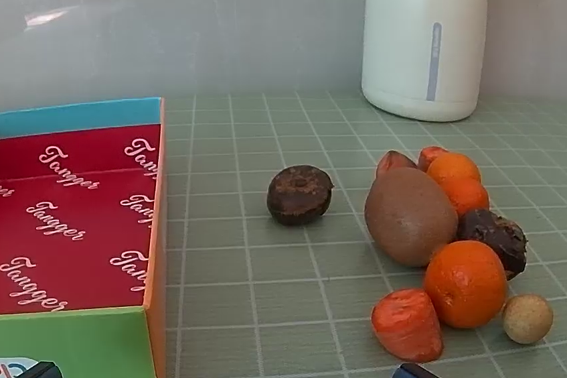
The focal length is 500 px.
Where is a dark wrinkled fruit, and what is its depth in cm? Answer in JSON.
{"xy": [301, 190], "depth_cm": 30.7}
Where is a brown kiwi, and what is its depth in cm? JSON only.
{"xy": [409, 214], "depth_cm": 25.5}
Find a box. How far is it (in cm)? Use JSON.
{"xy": [15, 247], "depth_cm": 29.6}
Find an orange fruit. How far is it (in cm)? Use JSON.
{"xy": [464, 284], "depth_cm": 21.2}
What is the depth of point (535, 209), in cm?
32.5
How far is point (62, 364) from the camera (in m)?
0.173
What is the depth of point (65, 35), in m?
0.535
